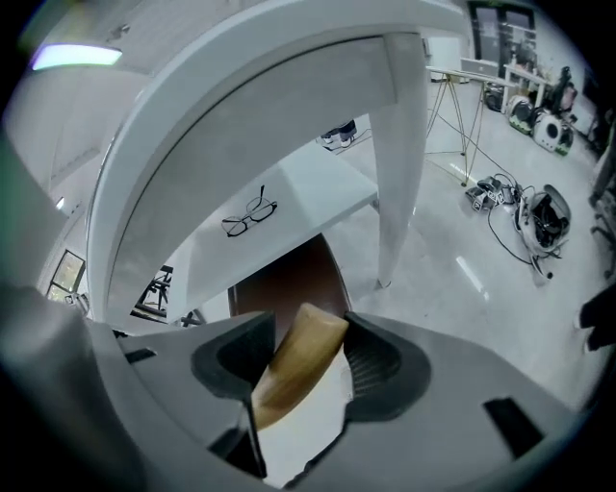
depth reading for the point at (256, 151) (m): 0.074
more distant of the point at (401, 213) / the point at (257, 217): point at (257, 217)
distance from camera to the point at (302, 168) (m): 0.324
the point at (178, 278) observed depth (m): 0.375
